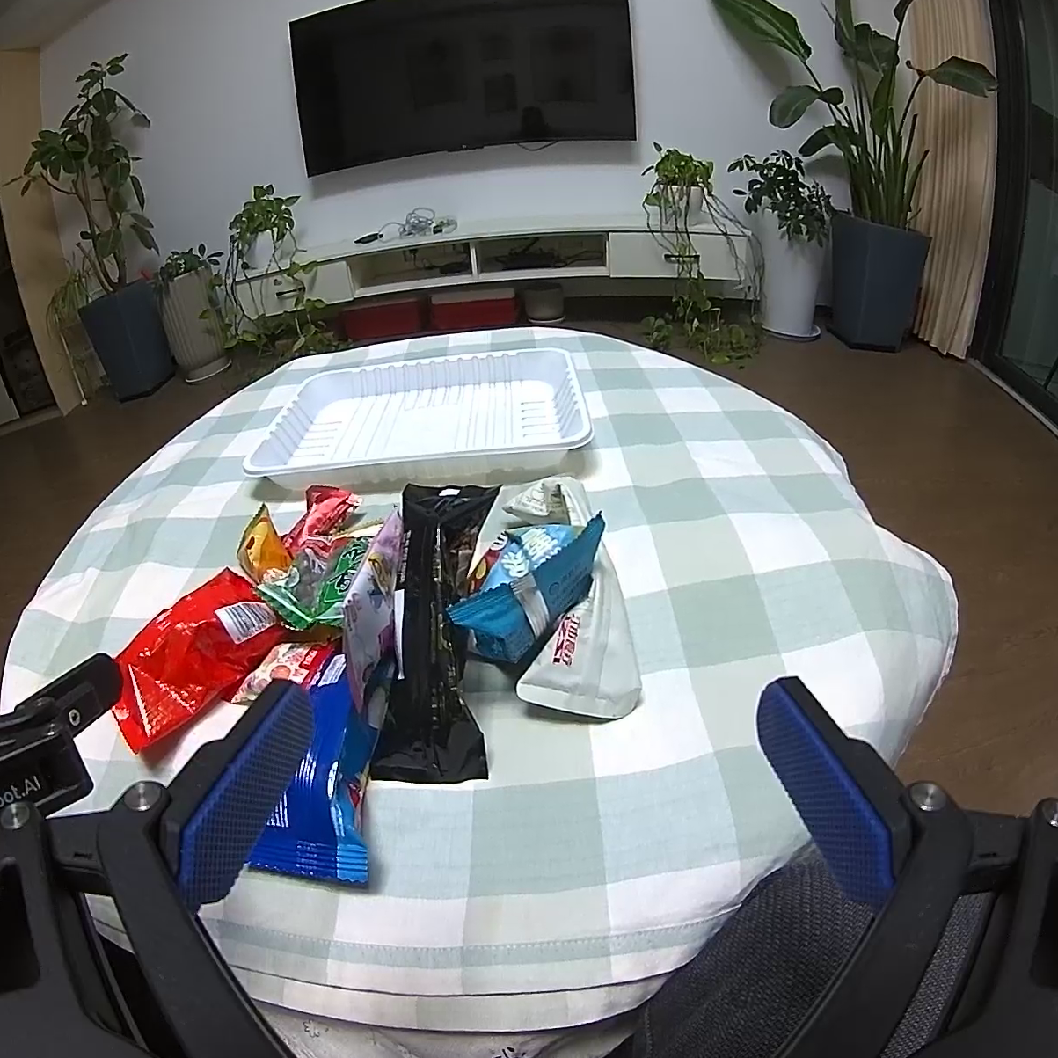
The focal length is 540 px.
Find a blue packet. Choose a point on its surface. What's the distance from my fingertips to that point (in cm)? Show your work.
Where the fingertips would meet: pixel (538, 677), depth ≈ 12.9 cm
Blue packet: pixel (520, 601), depth ≈ 22.9 cm
Ahead = object depth - fingertip depth = 22.9 - 12.9 = 10.0 cm
Right of the fingertips ≈ -0.7 cm
Down from the fingertips ≈ -0.5 cm
Straight-line distance = sqrt(ahead^2 + right^2 + down^2) = sqrt(10.0^2 + (-0.7)^2 + (-0.5)^2) = 10.0 cm
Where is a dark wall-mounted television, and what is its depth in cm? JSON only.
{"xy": [461, 66], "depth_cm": 149.0}
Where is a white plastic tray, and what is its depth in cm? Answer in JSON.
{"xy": [505, 411], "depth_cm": 48.2}
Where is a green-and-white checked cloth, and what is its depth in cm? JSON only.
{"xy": [539, 895], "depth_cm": 17.0}
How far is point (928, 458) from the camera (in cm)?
121.0
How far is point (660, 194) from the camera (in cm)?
165.8
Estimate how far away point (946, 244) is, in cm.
153.8
